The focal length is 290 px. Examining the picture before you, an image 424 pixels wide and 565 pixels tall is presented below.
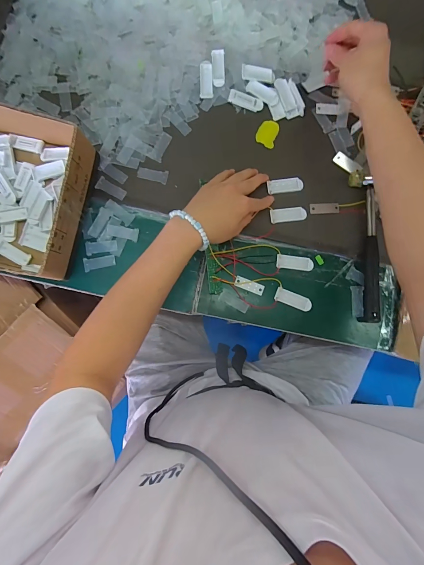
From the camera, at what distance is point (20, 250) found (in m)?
0.441

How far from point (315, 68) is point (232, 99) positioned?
156 millimetres

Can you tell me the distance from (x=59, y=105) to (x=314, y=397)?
68.3cm

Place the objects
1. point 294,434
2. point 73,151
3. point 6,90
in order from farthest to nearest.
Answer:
point 6,90
point 73,151
point 294,434

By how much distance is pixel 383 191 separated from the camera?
14.05 inches

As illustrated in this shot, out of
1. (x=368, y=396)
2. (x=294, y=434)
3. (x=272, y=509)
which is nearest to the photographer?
(x=272, y=509)

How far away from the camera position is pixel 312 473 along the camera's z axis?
21.2 cm

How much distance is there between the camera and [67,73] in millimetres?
477

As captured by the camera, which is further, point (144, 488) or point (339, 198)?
point (339, 198)

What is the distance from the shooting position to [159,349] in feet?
1.860

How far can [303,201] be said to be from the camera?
1.529 ft

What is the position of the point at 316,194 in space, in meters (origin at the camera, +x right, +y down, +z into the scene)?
(0.171, -0.143, 0.468)

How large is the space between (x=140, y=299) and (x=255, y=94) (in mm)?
392

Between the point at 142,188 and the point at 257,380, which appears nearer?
the point at 142,188

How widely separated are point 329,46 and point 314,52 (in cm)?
9.0

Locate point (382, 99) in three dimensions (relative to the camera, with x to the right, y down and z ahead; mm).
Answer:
(210, -225, 355)

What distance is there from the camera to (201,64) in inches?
18.49

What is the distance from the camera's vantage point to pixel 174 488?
21.3 cm

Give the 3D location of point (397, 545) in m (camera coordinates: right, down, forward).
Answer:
(0.100, 0.142, 0.151)

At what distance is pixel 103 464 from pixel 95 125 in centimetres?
47.7

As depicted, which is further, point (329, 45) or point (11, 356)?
point (11, 356)

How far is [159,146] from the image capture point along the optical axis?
0.469 m

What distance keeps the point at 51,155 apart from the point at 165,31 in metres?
0.274
